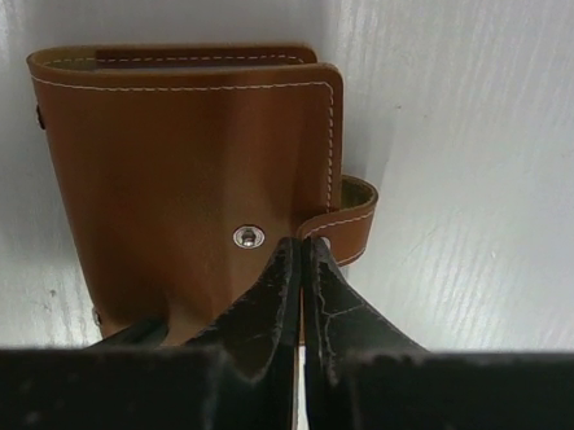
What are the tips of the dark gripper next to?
They are next to the strap of the brown leather item.
Measure the straight-line distance from the surface at (391, 271) to the surface at (570, 289). Tell me briefly.
Somewhere around 73 mm.
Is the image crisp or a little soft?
The image is a little soft, with fine detail slightly blurred.
What distance is the surface at (205, 90) from the camera at? Answer in a sentence.
Its depth is about 130 mm.
Find which of the surface at (139, 95) and the surface at (391, 271) lies farther from the camera. Answer in a sentence.
That would be the surface at (391, 271).
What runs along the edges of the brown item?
A line of pale stitching runs along its edges.
